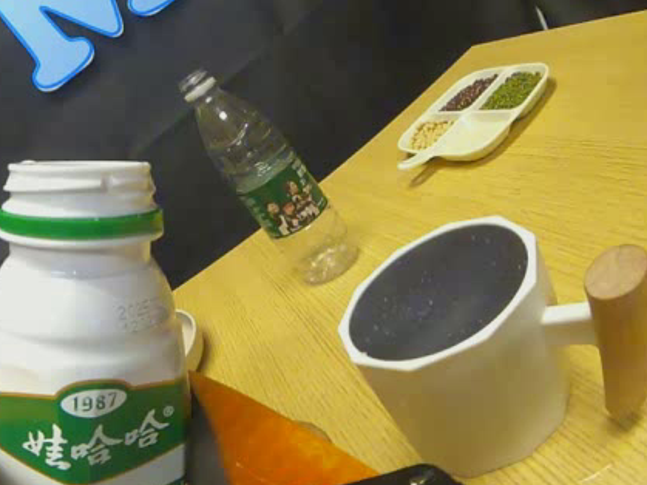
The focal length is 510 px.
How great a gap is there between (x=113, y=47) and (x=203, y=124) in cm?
45.6

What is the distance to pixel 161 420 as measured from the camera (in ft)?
0.350

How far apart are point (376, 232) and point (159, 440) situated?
1.260ft

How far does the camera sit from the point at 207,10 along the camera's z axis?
29.44 inches

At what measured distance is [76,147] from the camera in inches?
27.31

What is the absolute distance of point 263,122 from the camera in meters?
0.393

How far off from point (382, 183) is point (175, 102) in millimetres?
390

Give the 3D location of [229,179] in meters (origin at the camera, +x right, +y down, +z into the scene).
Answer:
(-0.075, -0.057, 0.399)

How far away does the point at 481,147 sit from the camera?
1.554 feet

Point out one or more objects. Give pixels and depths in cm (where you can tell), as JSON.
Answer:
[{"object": "cup", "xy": [454, 345]}, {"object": "small divided dish", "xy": [474, 113], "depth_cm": 55.1}, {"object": "clear water bottle", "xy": [274, 178]}]

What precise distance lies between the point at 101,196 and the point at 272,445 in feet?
0.246

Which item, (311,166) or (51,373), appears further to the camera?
(311,166)

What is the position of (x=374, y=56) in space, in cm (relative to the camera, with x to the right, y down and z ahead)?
(11.8, -37.5, 88.5)

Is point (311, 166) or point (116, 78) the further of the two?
point (311, 166)

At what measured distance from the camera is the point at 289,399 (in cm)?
32.5

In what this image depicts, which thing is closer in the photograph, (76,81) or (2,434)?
(2,434)

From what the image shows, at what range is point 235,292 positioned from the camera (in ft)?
1.703

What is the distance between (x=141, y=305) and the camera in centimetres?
10.3
